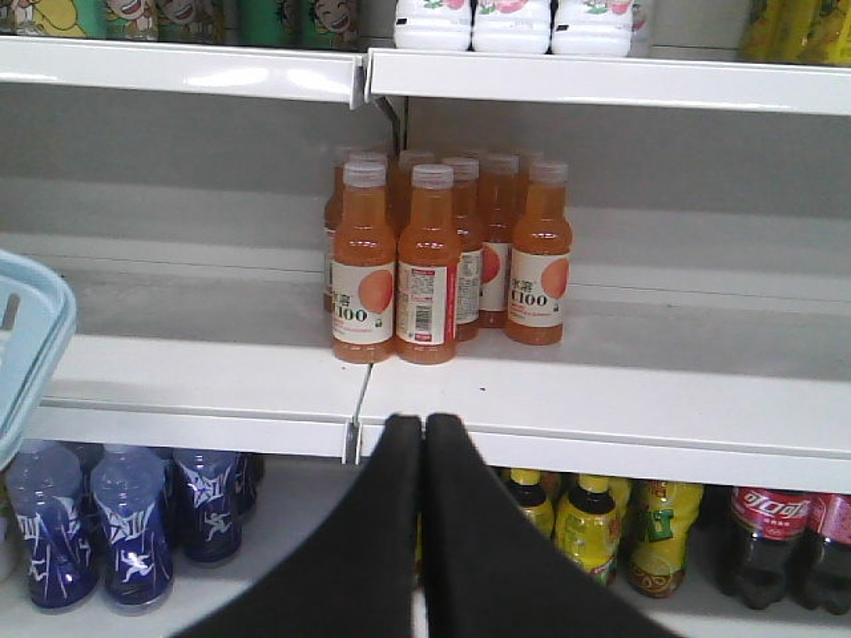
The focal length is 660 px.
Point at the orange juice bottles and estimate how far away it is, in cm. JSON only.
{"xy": [434, 261], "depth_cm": 63.2}
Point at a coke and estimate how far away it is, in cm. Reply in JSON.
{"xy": [769, 531], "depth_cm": 72.7}
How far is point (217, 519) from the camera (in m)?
0.788
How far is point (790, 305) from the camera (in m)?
0.851
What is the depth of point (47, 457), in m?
0.682
